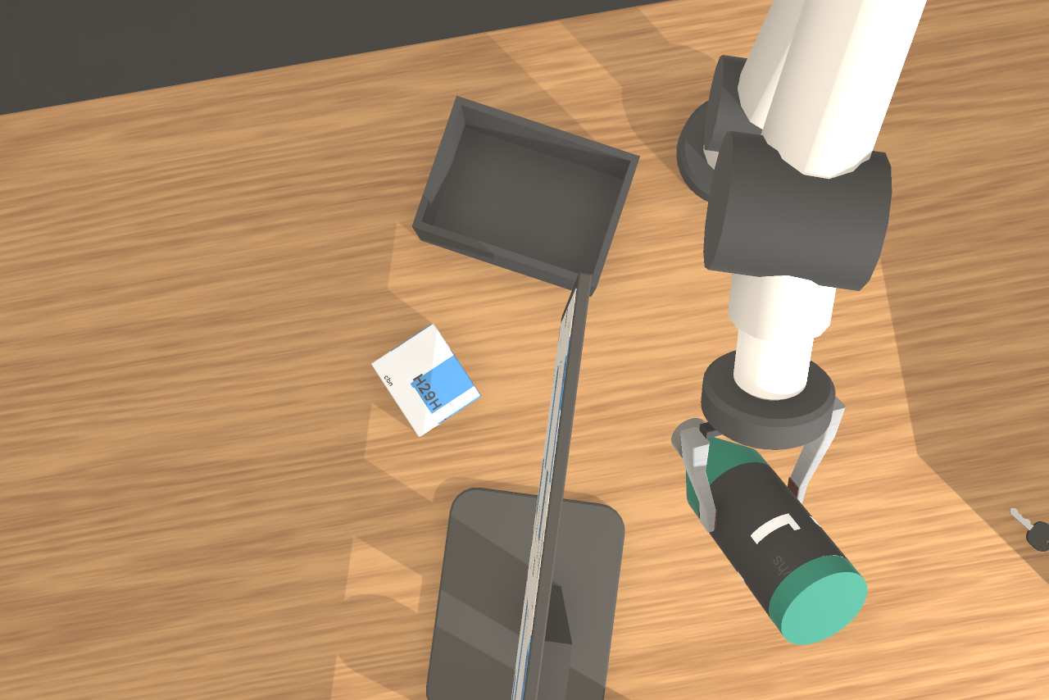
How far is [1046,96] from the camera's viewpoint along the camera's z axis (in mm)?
1132

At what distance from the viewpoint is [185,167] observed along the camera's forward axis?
113.0cm

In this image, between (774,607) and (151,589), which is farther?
(151,589)

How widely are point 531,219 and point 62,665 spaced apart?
62.6cm

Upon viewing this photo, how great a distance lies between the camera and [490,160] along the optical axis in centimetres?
112.7

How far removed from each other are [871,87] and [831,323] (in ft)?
1.795

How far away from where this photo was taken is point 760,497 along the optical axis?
2.478ft

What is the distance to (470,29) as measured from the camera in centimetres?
175.1

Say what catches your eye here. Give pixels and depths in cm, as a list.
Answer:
- box (426, 379): 109.3 cm
- key (1034, 531): 110.8 cm

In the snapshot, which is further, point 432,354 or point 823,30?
point 432,354

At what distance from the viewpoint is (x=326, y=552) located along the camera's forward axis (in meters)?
1.111

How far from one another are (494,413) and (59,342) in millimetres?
431

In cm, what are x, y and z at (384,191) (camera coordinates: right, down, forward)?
(-13.7, -15.6, 112.9)

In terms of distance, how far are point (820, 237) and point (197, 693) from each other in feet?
2.578

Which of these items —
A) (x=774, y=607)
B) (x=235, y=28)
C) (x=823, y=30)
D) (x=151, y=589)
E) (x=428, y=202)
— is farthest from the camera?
(x=235, y=28)

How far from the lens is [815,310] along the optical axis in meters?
0.657

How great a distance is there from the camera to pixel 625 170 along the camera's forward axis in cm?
108.3

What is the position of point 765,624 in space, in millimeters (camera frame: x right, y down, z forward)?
(232, 265, 1107)
